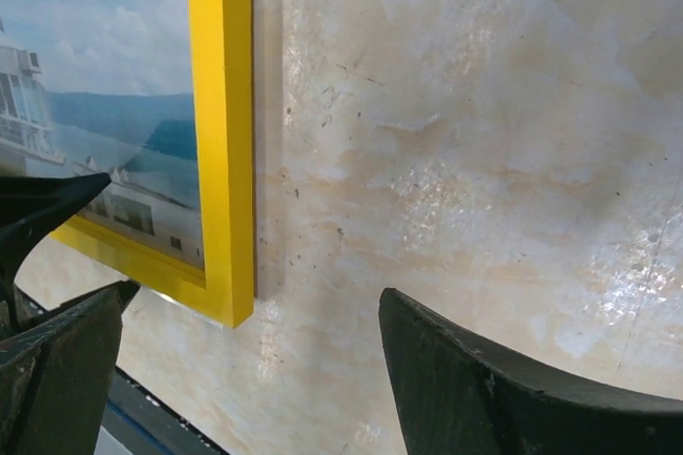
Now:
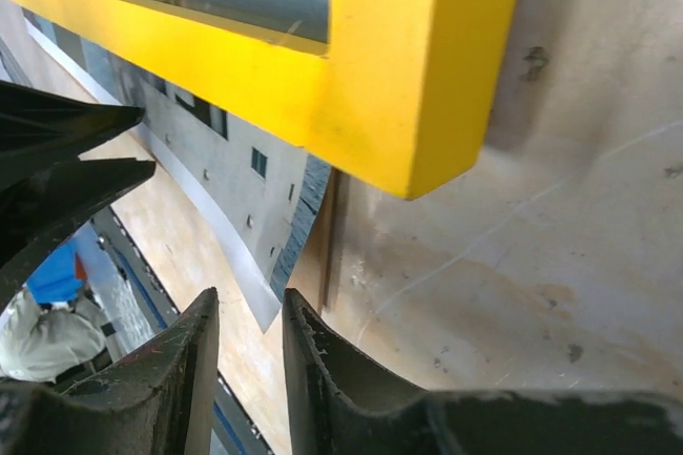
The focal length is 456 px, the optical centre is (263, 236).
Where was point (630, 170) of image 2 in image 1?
[280, 114]
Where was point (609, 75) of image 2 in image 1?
[264, 87]
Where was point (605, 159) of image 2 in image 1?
[274, 113]
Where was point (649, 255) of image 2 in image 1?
[296, 140]
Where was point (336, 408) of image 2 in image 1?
on the gripper
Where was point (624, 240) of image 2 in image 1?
[289, 138]
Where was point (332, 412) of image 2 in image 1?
on the gripper
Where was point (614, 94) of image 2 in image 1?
[268, 92]
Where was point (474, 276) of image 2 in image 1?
[258, 182]
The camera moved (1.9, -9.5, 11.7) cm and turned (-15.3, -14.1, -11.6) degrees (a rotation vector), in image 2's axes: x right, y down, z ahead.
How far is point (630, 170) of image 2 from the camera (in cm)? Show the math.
Same point in image 1: (280, 114)
Lens distortion: too large to triangulate
Depth ≈ 6.9 cm
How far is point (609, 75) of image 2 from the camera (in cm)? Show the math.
Same point in image 1: (264, 87)
Lens distortion: small
Corrected for the turn = (264, 87) rotated by (15.3, 14.1, 11.6) degrees = (437, -58)
Parallax in x = 437 - 609 = -172 px
Pixels from centre = 437 - 263 = 174 px
Depth = (focal length · move right - pixels from centre · move ahead) / parallax = (456 · 1.9 - 174 · 11.7) / (-172) = (866.4 - 2035.8) / (-172) = -1169.4 / (-172) = 6.8 cm
